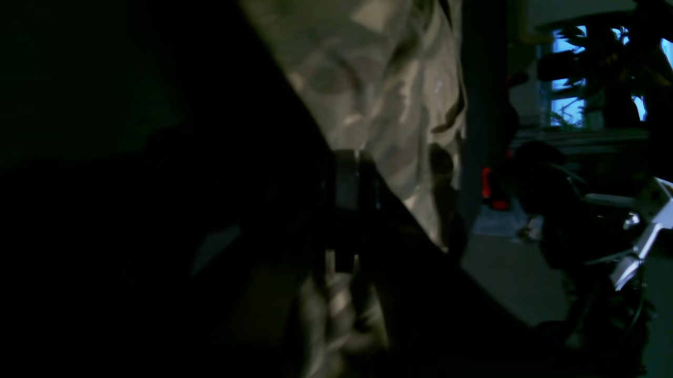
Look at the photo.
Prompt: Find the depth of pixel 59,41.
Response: 80 millimeters

